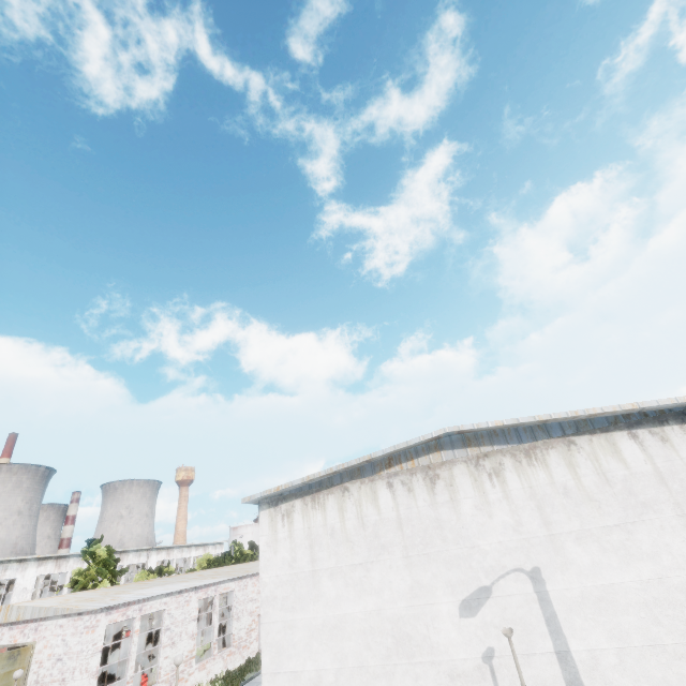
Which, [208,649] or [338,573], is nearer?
[338,573]

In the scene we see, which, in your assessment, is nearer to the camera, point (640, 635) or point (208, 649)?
point (640, 635)

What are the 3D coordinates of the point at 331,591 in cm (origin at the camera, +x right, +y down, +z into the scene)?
(-39, 862, 1191)

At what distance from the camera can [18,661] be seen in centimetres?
1582

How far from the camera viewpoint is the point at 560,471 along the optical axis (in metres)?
11.1

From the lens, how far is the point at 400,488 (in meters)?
12.6

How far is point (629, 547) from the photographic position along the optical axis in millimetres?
9750

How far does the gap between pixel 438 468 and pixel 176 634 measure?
1905 cm

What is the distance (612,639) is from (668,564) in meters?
2.52

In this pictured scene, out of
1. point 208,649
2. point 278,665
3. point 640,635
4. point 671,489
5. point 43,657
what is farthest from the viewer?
point 208,649

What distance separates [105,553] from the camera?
3259cm

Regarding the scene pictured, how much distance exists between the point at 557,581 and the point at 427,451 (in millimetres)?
5084

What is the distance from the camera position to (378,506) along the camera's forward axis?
12.5 metres

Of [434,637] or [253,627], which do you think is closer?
[434,637]

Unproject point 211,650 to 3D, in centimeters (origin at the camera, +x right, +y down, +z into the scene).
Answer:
(-829, 1939, 2166)

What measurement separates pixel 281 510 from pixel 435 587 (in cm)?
622

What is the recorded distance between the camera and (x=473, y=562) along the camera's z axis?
10.9 metres

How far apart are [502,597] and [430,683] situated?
321cm

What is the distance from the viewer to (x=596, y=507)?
34.0 ft

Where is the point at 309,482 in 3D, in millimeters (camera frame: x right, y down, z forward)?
(-1350, 5591, 13711)

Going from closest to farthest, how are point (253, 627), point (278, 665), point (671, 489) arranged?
point (671, 489) < point (278, 665) < point (253, 627)

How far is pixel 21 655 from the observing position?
52.4 ft

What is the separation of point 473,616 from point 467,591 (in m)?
0.63
